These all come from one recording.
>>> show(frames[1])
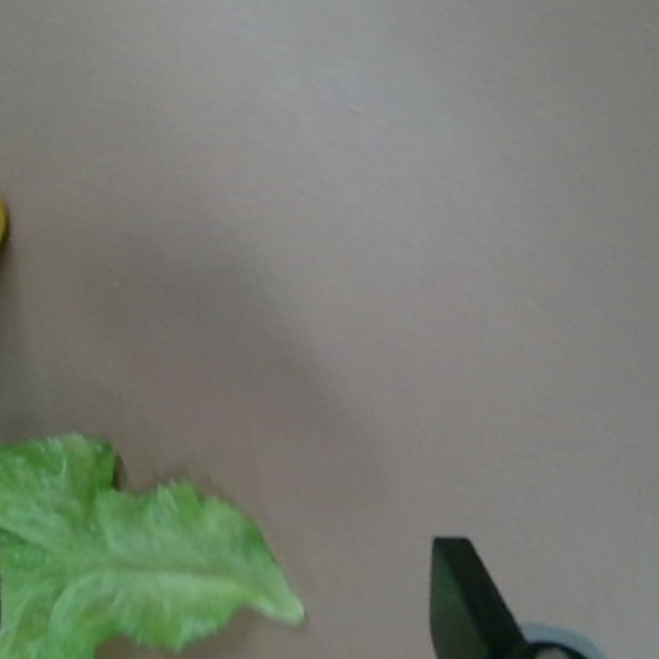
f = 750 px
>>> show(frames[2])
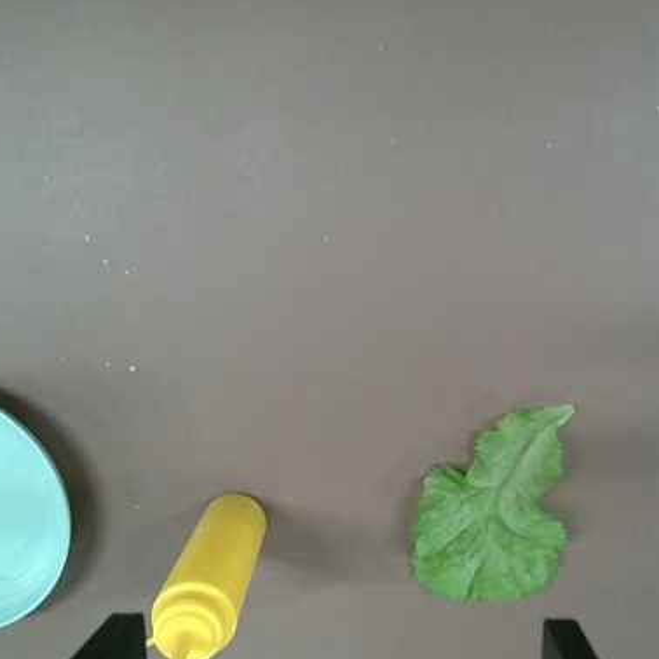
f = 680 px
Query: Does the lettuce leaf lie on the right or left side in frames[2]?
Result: right
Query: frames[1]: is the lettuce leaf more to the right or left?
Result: left
